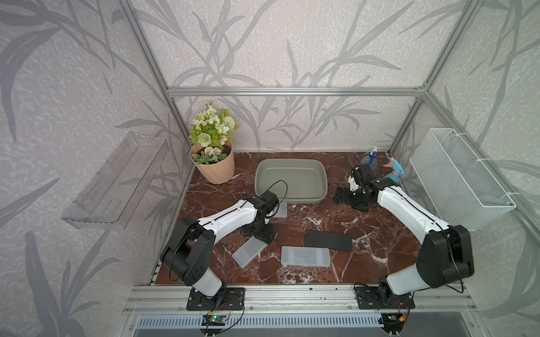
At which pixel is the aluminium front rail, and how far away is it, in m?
(173, 300), 0.759 m
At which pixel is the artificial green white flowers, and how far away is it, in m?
(210, 131), 0.919 m
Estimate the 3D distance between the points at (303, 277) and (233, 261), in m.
0.28
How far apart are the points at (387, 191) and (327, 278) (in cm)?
43.2
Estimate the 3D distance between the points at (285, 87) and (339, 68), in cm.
24.9
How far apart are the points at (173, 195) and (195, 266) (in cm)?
73.4
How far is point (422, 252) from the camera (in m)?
0.46
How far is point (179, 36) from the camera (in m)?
0.80
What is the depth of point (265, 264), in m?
0.83
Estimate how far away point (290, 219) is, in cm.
95.9
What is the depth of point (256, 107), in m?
1.05
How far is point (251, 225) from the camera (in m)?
0.72
